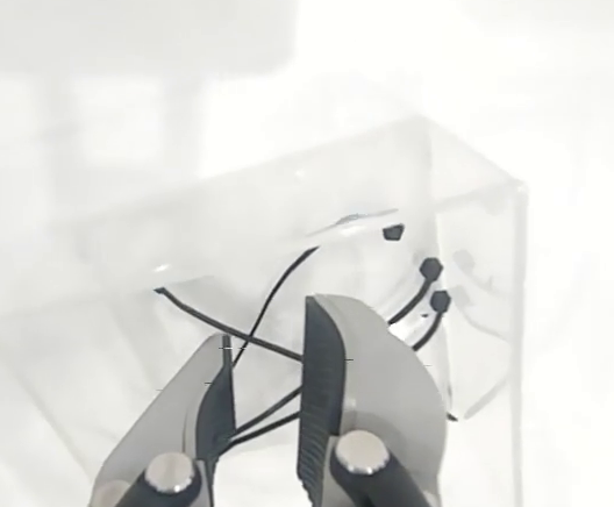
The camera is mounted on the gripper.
1. Which one is more distant from the lens: the surface at (520,487) or the surface at (356,200)?
the surface at (520,487)
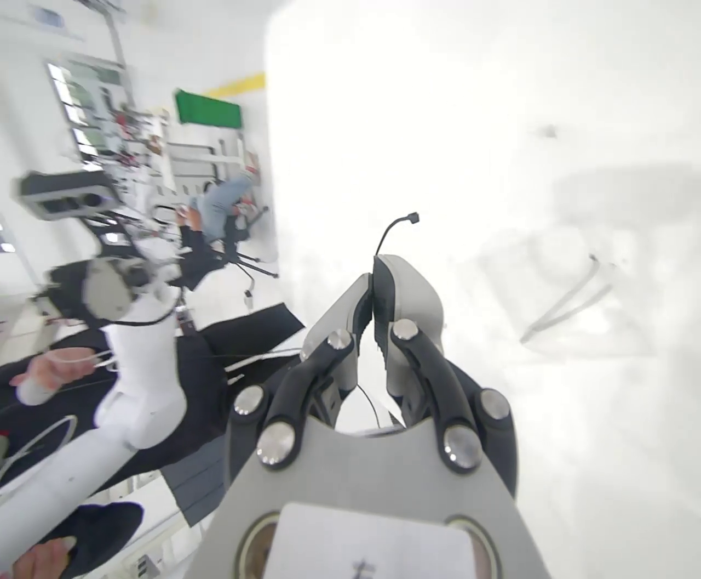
2. Which one is more distant from the lens: the surface at (344,279) or the surface at (251,242)?
the surface at (251,242)
